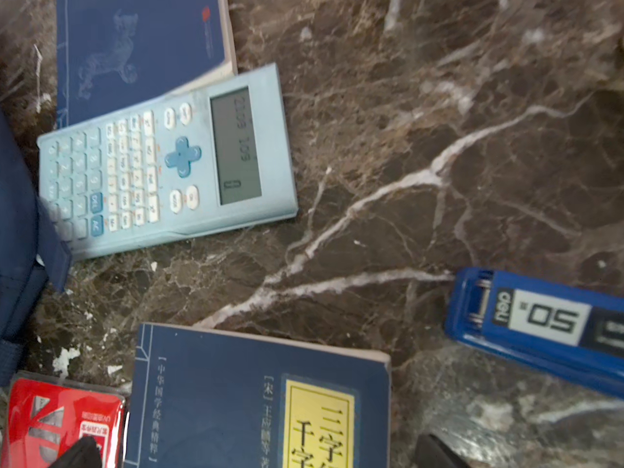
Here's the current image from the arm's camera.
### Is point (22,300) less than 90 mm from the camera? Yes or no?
No.

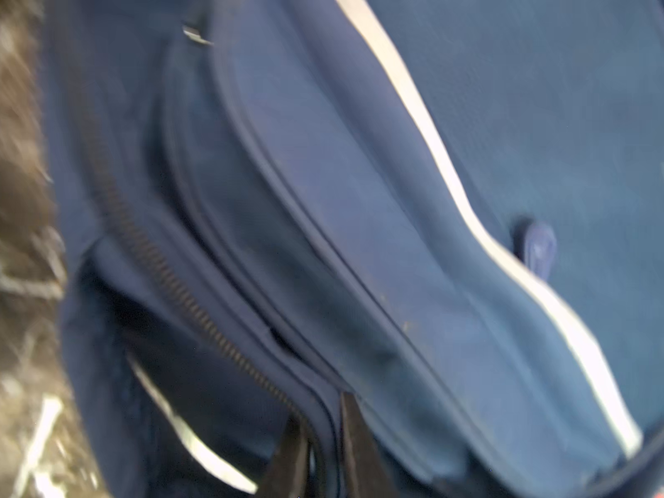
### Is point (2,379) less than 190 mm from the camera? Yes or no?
Yes.

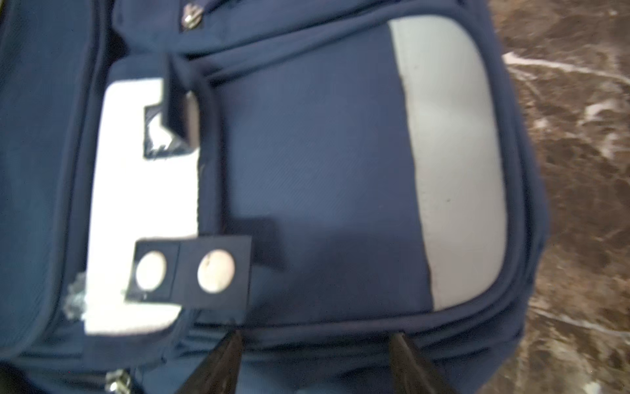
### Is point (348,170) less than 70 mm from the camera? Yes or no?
No.

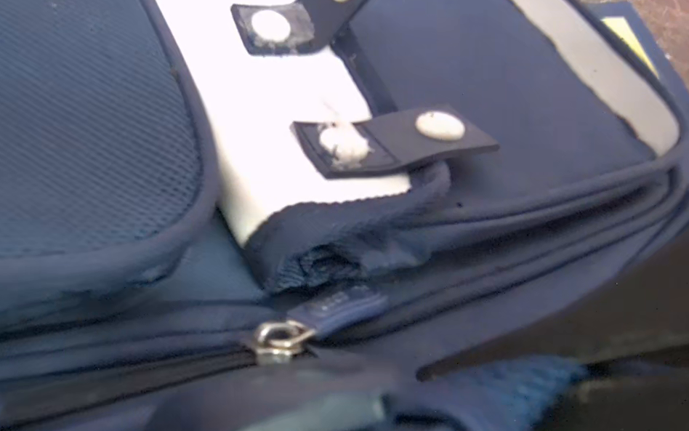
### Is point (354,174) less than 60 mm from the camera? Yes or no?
No.

